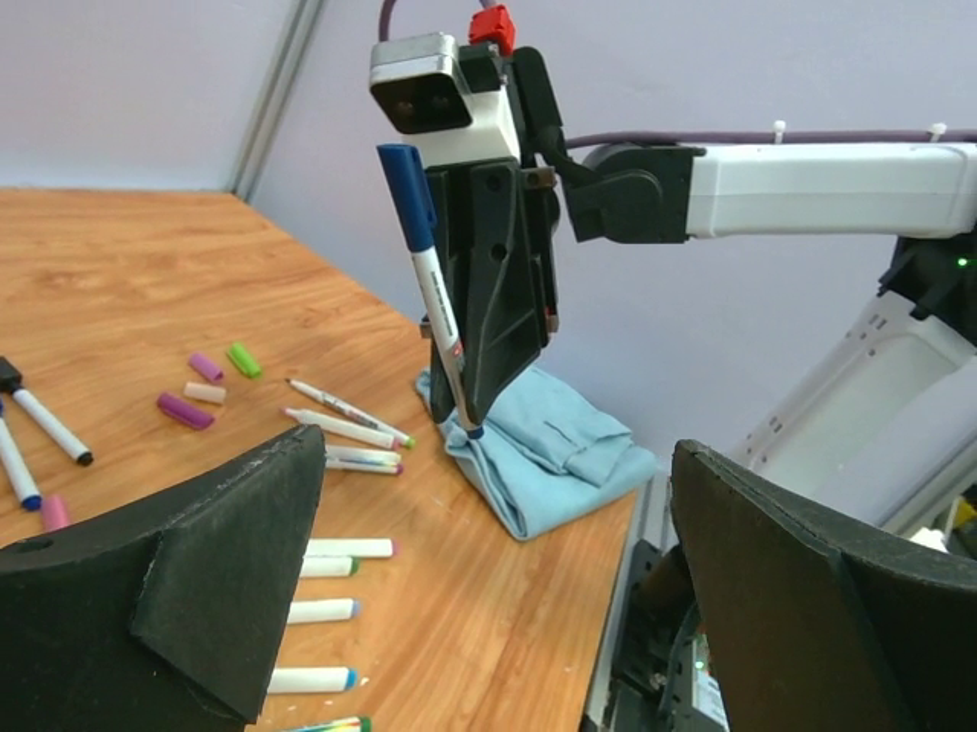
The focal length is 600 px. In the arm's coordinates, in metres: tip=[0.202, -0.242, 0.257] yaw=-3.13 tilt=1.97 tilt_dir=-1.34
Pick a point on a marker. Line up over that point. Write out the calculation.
Marker: at (440, 327)
Going straight down, the gripper lands: below the picture
Offset right in the picture ≈ -0.019 m
Offset up in the picture ≈ 0.110 m
Picture right, in the arm's axes = (cos(yaw), sin(yaw)) = (cos(-3.13), sin(-3.13)) = (-1.000, -0.012)
Picture up, in the arm's axes = (-sin(yaw), cos(yaw)) = (0.012, -1.000)
Move = offset right × picture right + offset up × picture up = -0.019 × (-1.000, -0.012) + 0.110 × (0.012, -1.000) = (0.020, -0.110) m
New position = tip + move = (0.202, -0.242) + (0.020, -0.110) = (0.222, -0.352) m
Length of the move = √(0.020² + (-0.110)²) = 0.112 m
Lined up to begin with (within 0.02 m)? 0.112 ≥ 0.02, so no
